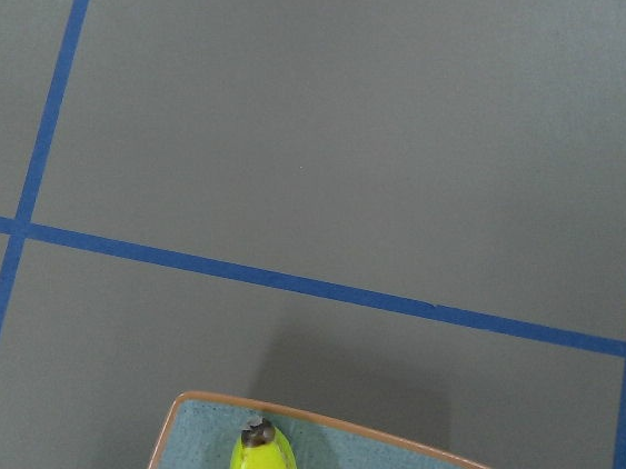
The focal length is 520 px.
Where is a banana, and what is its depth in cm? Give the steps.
Pixel: (261, 447)
Opposite edges: (236, 442), (288, 442)
Span in pixels = 288 − 236 = 52 px
Real span ≈ 2.6 cm
Depth = focal length × real span / span in pixels = 520 × 2.6 / 52 = 26.0 cm
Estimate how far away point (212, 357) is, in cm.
33.0
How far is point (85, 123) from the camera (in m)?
0.34
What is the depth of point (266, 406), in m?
0.27
